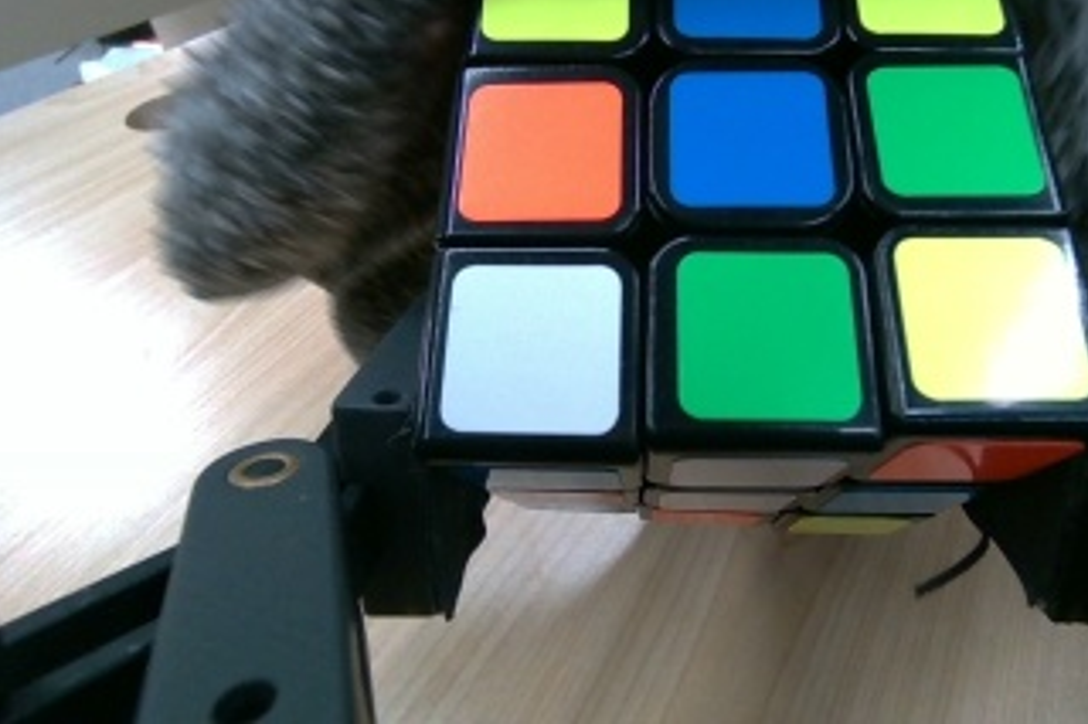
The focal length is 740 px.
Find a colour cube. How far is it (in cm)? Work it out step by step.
Pixel: (763, 324)
Opposite edges: (443, 222), (1065, 234)
Size in pixels = √((1065 - 443)² + (234 - 222)²) = 622 px
Real size ≈ 6.3 cm
Depth = focal length × real size / size in pixels = 740 × 6.3 / 622 = 7.5 cm
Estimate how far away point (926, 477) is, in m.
0.080
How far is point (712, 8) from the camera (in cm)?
8.4
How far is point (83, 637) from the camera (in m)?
0.065
